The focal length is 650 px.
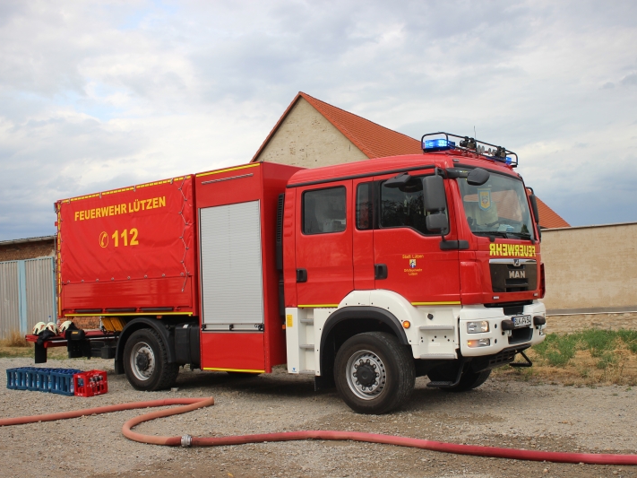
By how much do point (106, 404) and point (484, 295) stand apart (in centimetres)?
532

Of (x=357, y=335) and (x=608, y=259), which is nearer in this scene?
(x=357, y=335)

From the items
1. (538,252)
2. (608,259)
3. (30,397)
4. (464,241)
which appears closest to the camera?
(464,241)

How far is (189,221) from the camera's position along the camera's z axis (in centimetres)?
957

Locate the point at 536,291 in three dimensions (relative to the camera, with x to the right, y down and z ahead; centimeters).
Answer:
(271, 65, 801)

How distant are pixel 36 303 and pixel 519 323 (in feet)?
68.4

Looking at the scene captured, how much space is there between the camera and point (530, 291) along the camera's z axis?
787 centimetres

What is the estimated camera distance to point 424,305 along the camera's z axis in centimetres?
713

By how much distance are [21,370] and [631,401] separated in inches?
356

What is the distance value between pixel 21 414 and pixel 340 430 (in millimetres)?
4360

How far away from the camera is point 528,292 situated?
7.81 meters

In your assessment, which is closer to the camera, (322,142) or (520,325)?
(520,325)

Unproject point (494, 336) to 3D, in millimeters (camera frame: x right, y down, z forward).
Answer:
(1911, 1057, 6981)

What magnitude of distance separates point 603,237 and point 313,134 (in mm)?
11451

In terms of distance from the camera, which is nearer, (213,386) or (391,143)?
(213,386)

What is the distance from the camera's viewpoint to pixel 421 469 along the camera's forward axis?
524cm

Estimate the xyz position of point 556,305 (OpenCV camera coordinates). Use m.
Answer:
(6.64, 1.85, 17.94)

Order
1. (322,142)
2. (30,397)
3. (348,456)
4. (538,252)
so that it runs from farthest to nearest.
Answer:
(322,142)
(30,397)
(538,252)
(348,456)

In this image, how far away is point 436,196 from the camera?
690 centimetres

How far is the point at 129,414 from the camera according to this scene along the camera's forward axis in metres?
8.12

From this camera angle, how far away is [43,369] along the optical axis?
33.7 ft

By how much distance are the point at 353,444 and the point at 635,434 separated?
265 centimetres

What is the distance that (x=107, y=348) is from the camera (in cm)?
1069
